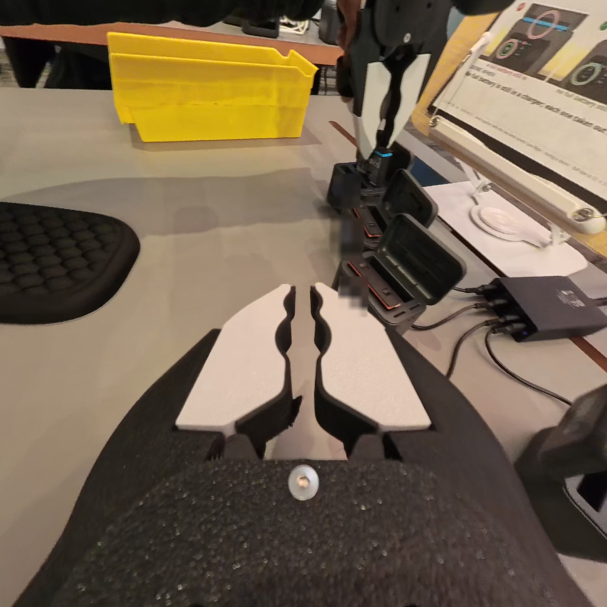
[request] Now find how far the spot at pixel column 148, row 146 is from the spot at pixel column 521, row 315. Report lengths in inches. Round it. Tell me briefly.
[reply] Approximately 21 inches.
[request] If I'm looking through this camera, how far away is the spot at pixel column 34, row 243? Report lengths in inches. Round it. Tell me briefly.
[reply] Approximately 9 inches.
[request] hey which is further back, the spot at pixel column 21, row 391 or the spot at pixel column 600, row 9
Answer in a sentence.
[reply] The spot at pixel column 600, row 9 is the more distant one.
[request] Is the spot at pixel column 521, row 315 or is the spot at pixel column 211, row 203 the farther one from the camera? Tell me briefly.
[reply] Probably the spot at pixel column 211, row 203.
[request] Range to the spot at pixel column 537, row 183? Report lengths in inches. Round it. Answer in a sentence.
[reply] The camera is 9 inches from the spot at pixel column 537, row 183.
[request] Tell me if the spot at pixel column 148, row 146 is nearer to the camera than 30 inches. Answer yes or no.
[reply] yes
